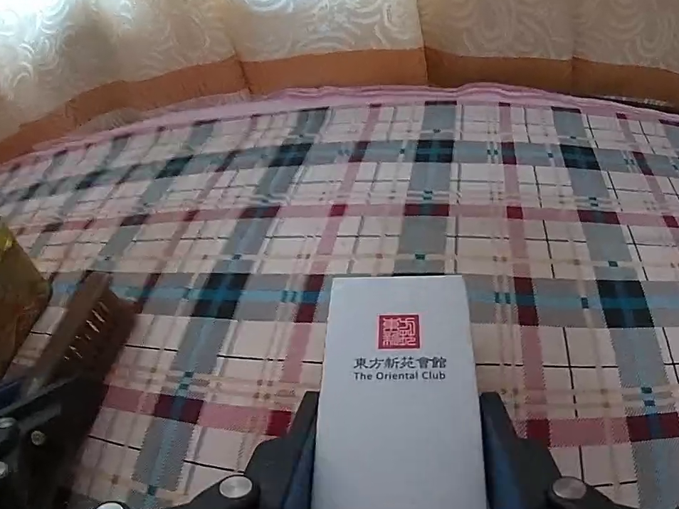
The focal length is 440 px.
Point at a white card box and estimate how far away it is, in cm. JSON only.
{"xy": [399, 412], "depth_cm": 10.4}
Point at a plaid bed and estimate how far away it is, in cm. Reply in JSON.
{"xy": [642, 314], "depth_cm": 15.4}
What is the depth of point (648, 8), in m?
0.22
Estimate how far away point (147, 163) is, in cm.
25.9
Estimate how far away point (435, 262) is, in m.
0.18
